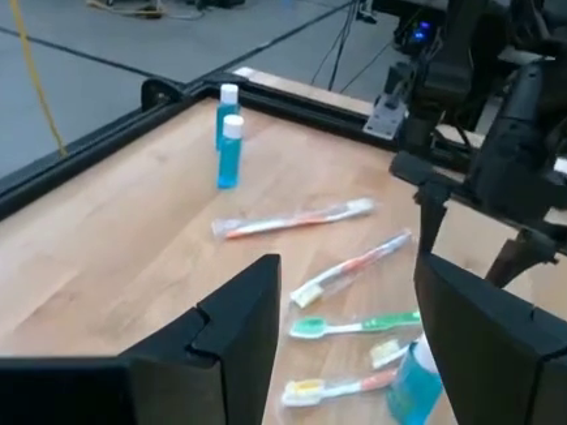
Is the toothbrush @ column 309, row 292 still farther away than 20 inches along the line the tool tip is pointing? Reply YES or NO. NO.
In the eye-in-hand camera, how far vertically is the toothbrush @ column 309, row 292 from the gripper's approach line? (in inches) In gripper coordinates, the vertical delta from the gripper's pointing axis to the toothbrush @ column 309, row 292 is 6.9 inches down.
What direction, left or right, puts the gripper in line with the toothbrush @ column 309, row 292? To grasp the toothbrush @ column 309, row 292, the jaws have to slide left.
